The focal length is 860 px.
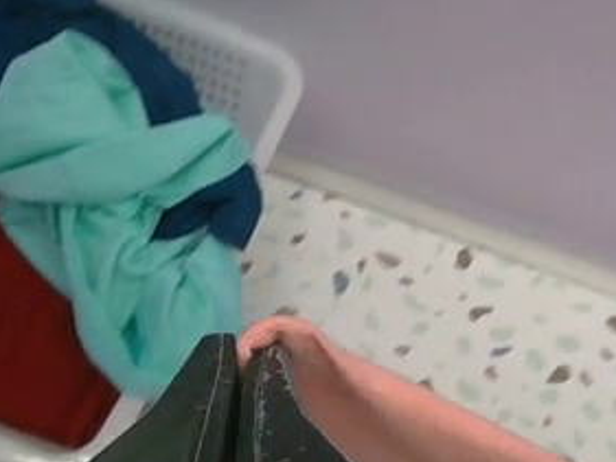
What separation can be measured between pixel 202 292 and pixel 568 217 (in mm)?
315

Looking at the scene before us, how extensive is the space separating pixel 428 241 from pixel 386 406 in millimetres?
560

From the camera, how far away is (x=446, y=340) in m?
0.65

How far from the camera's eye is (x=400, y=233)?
2.267 feet

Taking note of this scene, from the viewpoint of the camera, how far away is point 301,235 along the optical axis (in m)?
0.68

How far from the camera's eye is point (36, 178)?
0.54 metres

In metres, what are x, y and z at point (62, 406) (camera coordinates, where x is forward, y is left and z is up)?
(0.548, 0.158, -0.113)

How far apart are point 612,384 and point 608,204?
134mm

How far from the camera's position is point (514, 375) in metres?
0.64

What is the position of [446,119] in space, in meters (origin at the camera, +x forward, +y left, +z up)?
(0.635, -0.102, 0.083)

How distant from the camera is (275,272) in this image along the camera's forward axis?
65.9 cm

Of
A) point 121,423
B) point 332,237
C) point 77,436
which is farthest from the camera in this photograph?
point 332,237

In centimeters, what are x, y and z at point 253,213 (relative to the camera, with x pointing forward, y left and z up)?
(54.4, 3.5, 1.1)

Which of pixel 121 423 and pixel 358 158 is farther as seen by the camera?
pixel 358 158

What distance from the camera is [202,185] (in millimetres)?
552

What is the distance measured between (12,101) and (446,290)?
348mm

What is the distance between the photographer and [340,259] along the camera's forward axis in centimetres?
67.1

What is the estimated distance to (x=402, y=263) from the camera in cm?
67.6

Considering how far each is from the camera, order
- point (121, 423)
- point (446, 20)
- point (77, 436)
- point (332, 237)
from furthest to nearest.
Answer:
point (332, 237)
point (446, 20)
point (77, 436)
point (121, 423)

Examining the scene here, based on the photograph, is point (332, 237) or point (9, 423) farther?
point (332, 237)

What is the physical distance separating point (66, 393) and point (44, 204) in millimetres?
127

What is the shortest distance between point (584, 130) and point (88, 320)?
359 mm
